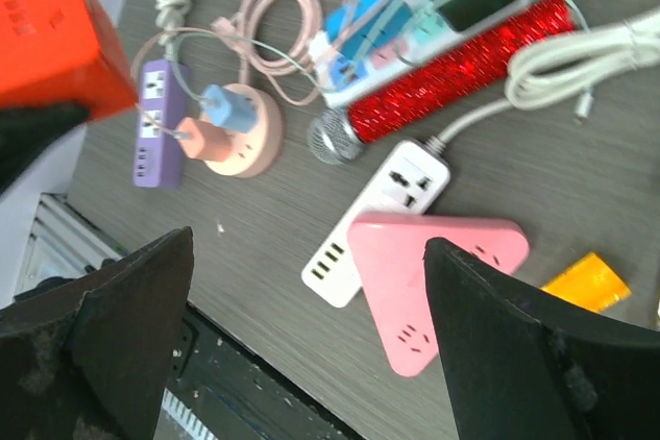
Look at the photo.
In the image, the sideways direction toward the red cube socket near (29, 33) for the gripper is left.
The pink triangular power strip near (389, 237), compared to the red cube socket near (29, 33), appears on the right side in the image.
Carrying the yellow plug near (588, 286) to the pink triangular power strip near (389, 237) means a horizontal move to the left in the frame.
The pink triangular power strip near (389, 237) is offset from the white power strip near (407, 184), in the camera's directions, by 0.018 m left, 0.041 m down and 0.024 m back.
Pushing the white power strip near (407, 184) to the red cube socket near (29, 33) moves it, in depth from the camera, closer
